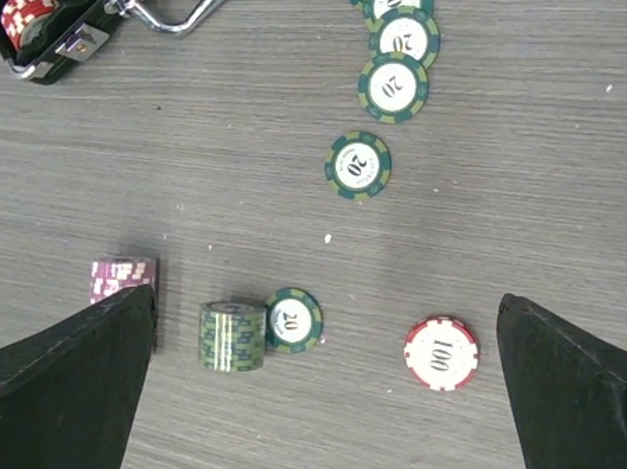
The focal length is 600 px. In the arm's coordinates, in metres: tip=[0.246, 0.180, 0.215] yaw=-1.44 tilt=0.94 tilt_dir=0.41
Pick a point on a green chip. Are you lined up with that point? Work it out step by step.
Green chip: pixel (393, 78)
Where the gripper would land if lowered straight down: (453, 271)
Gap right in the picture ~ -0.032 m
Gap up in the picture ~ 0.109 m
Picture right, in the arm's axes = (cos(yaw), sin(yaw)) = (cos(-1.44), sin(-1.44)) = (0.130, -0.991)
Picture up, in the arm's axes = (-sin(yaw), cos(yaw)) = (0.991, 0.130)
Move = gap right * picture right + gap up * picture up = -0.032 * (0.130, -0.991) + 0.109 * (0.991, 0.130) = (0.104, 0.046) m
Goal = tip + move = (0.246, 0.180) + (0.104, 0.046) = (0.350, 0.226) m
Length of the move = sqrt(0.104**2 + 0.046**2) = 0.114 m
Lined up (within 0.02 m)? 0.114 >= 0.02, so no
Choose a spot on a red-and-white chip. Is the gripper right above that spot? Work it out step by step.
Red-and-white chip: pixel (439, 343)
Where the gripper would land if lowered straight down: (453, 271)
Gap right in the picture ~ -0.006 m
Gap up in the picture ~ -0.040 m
Picture right, in the arm's axes = (cos(yaw), sin(yaw)) = (cos(-1.44), sin(-1.44)) = (0.130, -0.991)
Picture up, in the arm's axes = (-sin(yaw), cos(yaw)) = (0.991, 0.130)
Move = gap right * picture right + gap up * picture up = -0.006 * (0.130, -0.991) + (-0.040) * (0.991, 0.130) = (-0.040, 0.001) m
Goal = tip + move = (0.246, 0.180) + (-0.040, 0.001) = (0.206, 0.181) m
Length of the move = sqrt((-0.040)**2 + 0.001**2) = 0.040 m
Lined up (within 0.02 m)? 0.040 >= 0.02, so no
